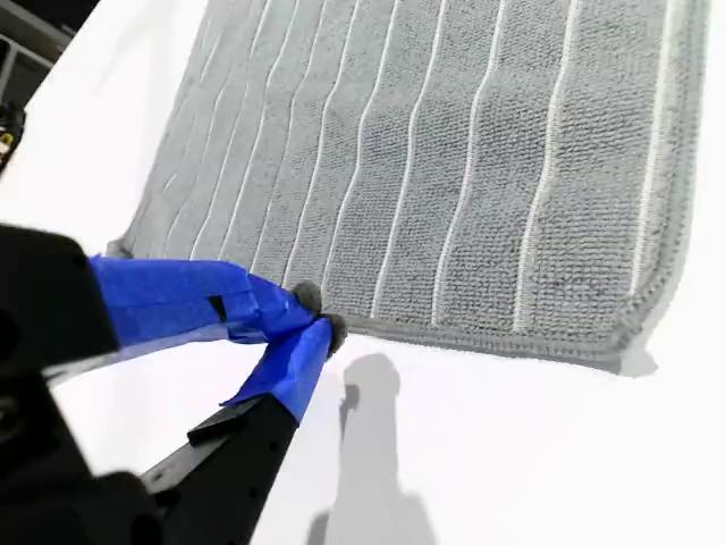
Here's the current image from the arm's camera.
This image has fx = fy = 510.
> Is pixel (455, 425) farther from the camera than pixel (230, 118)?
no
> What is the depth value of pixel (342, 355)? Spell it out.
sixteen centimetres
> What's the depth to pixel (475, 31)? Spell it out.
seventeen centimetres
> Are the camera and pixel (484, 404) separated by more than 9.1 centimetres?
yes
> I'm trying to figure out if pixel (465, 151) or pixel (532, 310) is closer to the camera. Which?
pixel (532, 310)
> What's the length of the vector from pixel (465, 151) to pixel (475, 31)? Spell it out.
four centimetres
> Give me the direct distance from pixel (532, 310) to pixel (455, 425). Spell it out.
three centimetres
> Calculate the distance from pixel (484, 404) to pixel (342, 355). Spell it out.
five centimetres
